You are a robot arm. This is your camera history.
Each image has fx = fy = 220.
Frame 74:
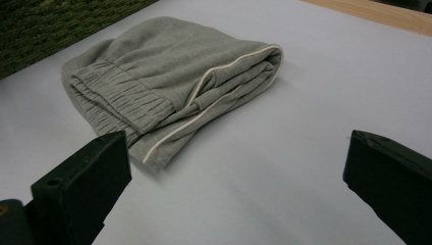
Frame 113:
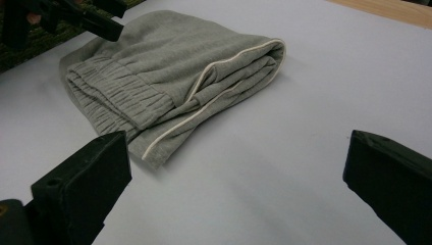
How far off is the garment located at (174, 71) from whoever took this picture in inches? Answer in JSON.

{"value_in": 9.5}

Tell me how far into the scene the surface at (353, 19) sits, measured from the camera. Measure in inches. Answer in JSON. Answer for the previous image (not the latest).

{"value_in": 12.5}

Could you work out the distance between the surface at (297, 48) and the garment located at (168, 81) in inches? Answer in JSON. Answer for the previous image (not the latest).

{"value_in": 6.9}

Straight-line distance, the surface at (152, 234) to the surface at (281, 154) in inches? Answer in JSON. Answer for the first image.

{"value_in": 5.1}

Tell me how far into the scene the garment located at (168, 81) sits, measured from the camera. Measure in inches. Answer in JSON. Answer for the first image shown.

{"value_in": 9.7}

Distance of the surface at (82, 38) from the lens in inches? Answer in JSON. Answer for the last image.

{"value_in": 14.5}

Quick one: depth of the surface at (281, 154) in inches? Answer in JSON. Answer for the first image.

{"value_in": 8.0}

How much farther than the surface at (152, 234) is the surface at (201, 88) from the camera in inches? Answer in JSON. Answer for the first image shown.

{"value_in": 1.9}

